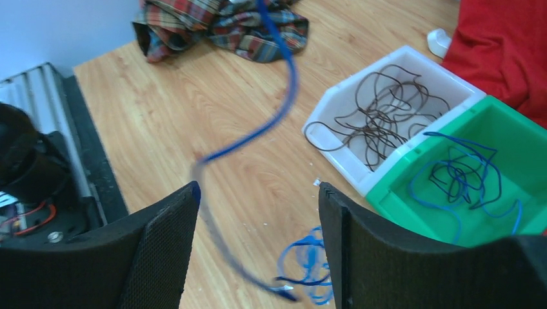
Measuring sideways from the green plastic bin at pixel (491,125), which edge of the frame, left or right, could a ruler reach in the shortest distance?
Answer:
Right
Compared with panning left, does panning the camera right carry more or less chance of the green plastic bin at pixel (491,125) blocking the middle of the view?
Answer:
More
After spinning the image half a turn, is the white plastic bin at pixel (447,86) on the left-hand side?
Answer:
Yes
